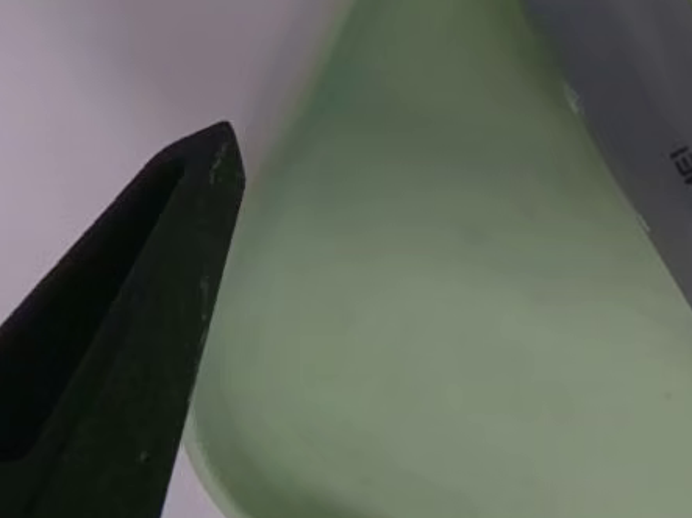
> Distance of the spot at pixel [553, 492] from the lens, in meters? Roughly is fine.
It's roughly 0.18 meters from the lens.
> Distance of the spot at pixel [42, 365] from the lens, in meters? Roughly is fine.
It's roughly 0.09 meters from the lens.
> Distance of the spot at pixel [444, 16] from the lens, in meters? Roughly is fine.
It's roughly 0.16 meters from the lens.
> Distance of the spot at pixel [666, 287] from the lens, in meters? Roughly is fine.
It's roughly 0.17 meters from the lens.
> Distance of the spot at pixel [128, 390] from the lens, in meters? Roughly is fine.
It's roughly 0.09 meters from the lens.
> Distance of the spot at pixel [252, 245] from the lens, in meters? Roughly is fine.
It's roughly 0.18 meters from the lens.
